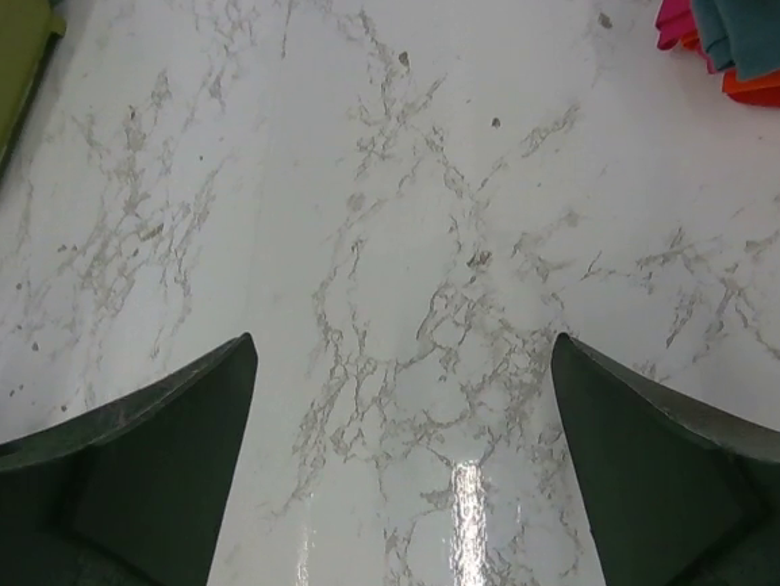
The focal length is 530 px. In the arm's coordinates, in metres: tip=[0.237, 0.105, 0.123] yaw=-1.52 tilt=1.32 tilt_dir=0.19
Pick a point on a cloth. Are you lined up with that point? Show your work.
Cloth: at (764, 26)
Where the gripper would land if lowered straight down: (520, 410)
Gap right in the image ≈ 0.118 m
Gap up in the image ≈ 0.109 m
Image right, in the arm's axes = (cos(yaw), sin(yaw)) = (cos(-1.52), sin(-1.52)) = (0.051, -0.999)
Image up, in the arm's axes = (-sin(yaw), cos(yaw)) = (0.999, 0.051)
Move = gap right · image right + gap up · image up = 0.118 · (0.051, -0.999) + 0.109 · (0.999, 0.051) = (0.115, -0.112) m
Target = tip + move = (0.237, 0.105) + (0.115, -0.112) = (0.352, -0.007) m
Distance to move = √(0.115² + (-0.112)²) = 0.161 m
Lined up (within 0.02 m)? 0.161 ≥ 0.02, so no
